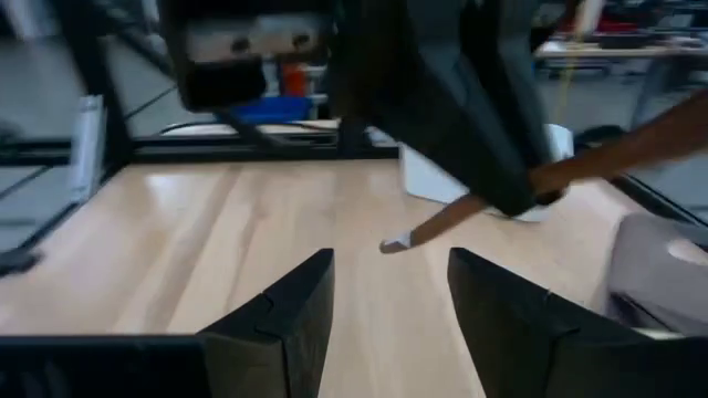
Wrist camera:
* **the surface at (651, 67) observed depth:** 2.343 m
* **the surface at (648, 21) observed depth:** 2.613 m
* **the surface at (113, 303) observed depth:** 0.316 m
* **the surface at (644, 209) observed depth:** 0.448 m
